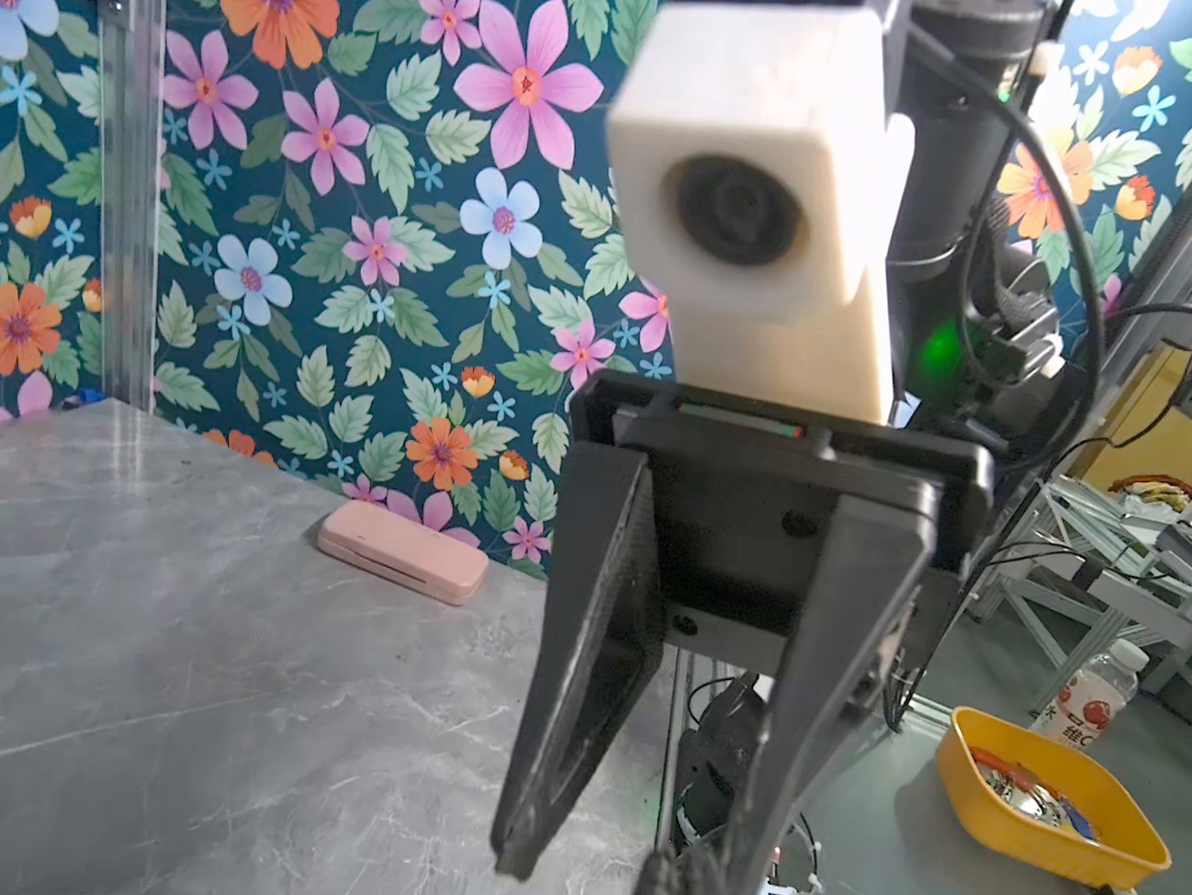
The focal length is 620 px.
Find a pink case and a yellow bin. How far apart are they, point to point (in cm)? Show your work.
Pink case: pixel (385, 545), depth ≈ 64.1 cm
Yellow bin: pixel (1126, 855), depth ≈ 64.9 cm
Offset in the image plane ≈ 83.6 cm
Depth offset = 64.9 - 64.1 = 0.8 cm
Total distance = sqrt(offset in the image plane^2 + depth offset^2) = sqrt(83.6^2 + 0.8^2) = 83.6 cm
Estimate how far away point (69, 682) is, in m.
0.43
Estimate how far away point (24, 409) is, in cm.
64.0
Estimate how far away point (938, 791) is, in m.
0.72
